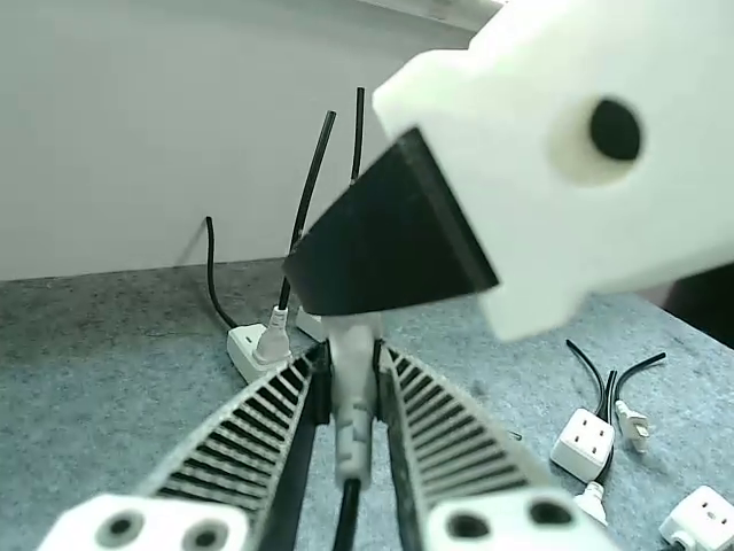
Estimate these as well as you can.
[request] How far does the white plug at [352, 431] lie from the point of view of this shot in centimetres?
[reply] ~11.6 centimetres
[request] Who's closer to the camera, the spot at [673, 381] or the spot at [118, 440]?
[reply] the spot at [118, 440]
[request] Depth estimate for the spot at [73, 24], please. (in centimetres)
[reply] ~39.4 centimetres
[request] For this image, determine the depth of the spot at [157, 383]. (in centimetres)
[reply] ~36.1 centimetres
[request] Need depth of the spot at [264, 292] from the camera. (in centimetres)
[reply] ~51.8 centimetres
